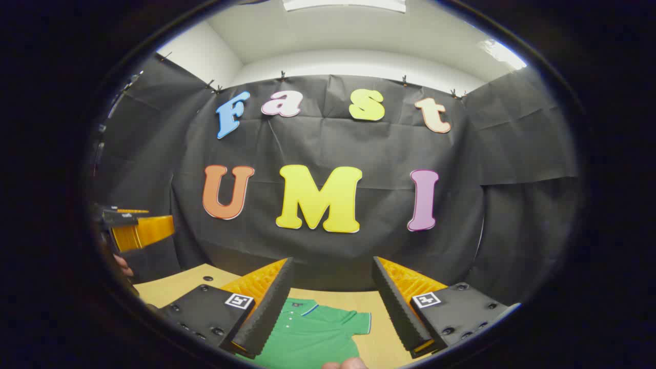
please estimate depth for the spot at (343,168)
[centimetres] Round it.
approx. 71 centimetres

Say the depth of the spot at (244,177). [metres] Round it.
approx. 0.70 metres

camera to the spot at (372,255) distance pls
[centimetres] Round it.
approx. 64 centimetres

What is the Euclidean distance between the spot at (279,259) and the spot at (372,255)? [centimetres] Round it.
approx. 41 centimetres

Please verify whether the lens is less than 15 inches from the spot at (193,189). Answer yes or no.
no

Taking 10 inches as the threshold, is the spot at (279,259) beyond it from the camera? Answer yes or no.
yes

